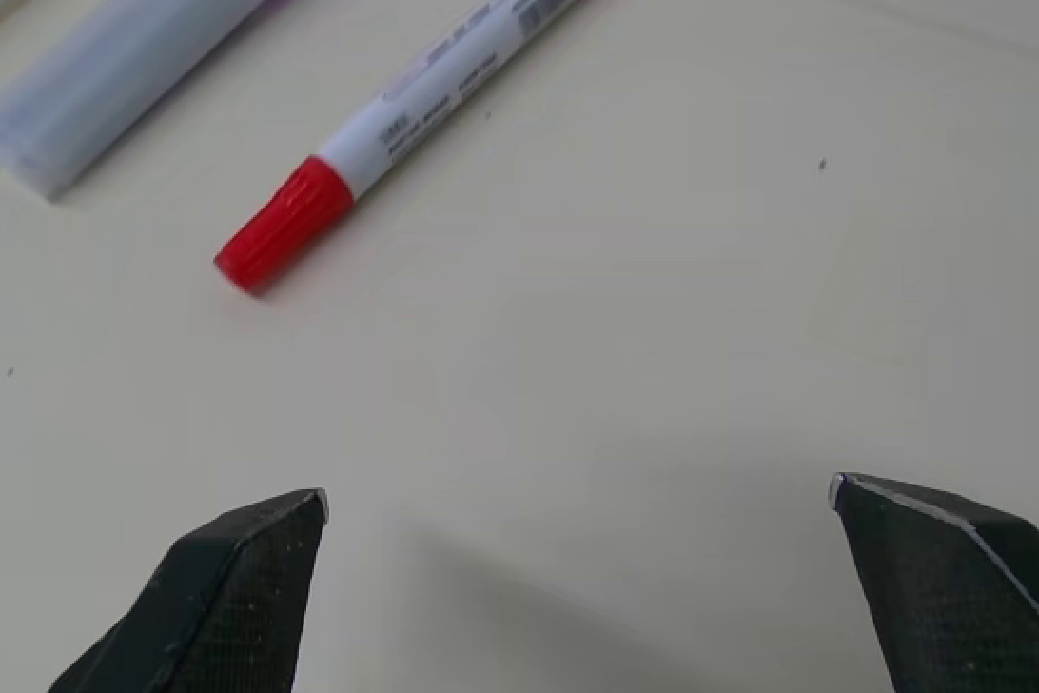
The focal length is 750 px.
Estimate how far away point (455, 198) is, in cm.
17.0
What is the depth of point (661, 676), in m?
0.110
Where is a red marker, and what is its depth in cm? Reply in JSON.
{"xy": [410, 117], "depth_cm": 16.7}
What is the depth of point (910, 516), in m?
0.084
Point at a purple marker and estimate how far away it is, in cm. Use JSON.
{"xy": [128, 59], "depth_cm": 18.0}
